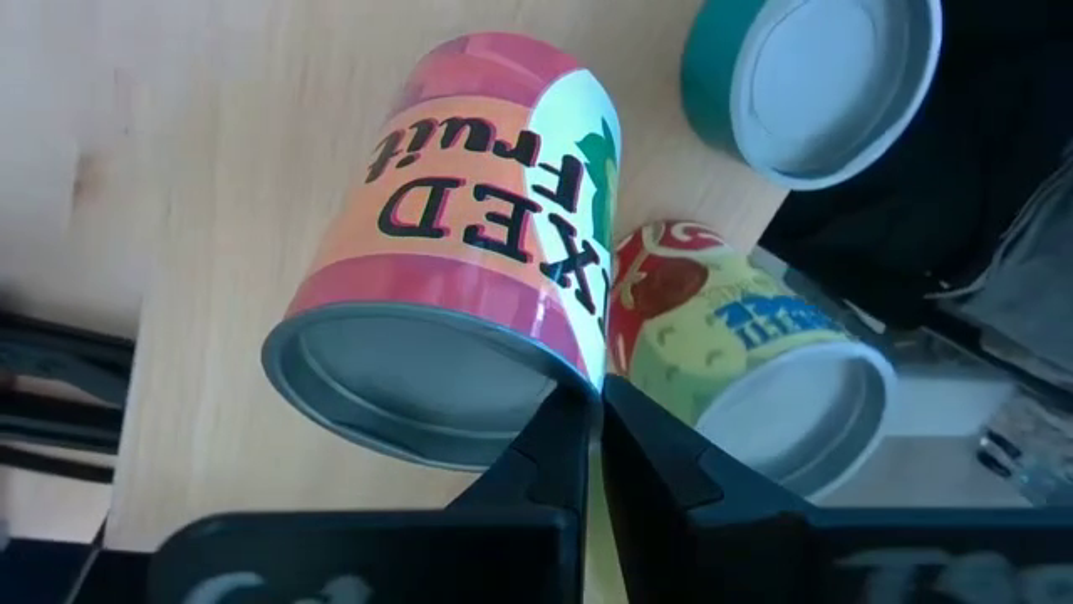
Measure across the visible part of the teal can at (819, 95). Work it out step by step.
Real size ≈ 7.2 cm
Endpoints: (683, 95), (926, 95)
Size in the image = 926 − 683 = 243 px
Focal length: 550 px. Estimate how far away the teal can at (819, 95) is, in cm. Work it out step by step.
Depth = focal length × real size / size in the image = 550 × 7.2 / 243 = 16.3 cm
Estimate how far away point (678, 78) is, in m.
0.181
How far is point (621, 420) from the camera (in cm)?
8.5
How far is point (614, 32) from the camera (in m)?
0.167
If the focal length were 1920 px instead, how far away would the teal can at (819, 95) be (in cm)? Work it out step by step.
Depth = focal length × real size / size in the image = 1920 × 7.2 / 243 = 56.9 cm
